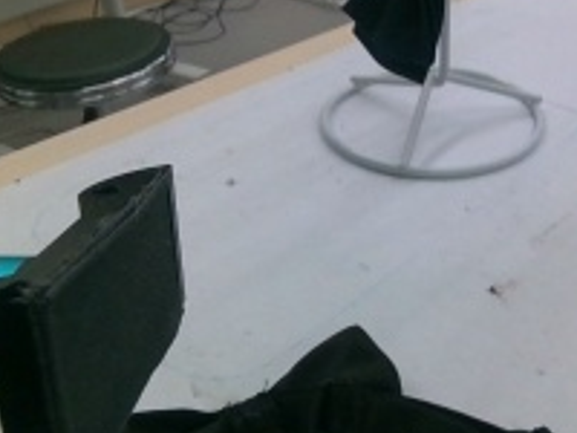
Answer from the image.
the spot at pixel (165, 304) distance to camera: 9 cm
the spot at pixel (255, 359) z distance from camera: 25 cm
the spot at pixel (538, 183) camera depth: 32 cm
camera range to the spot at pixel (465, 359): 23 cm
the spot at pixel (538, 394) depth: 22 cm
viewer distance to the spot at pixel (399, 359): 24 cm
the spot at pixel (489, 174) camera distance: 33 cm
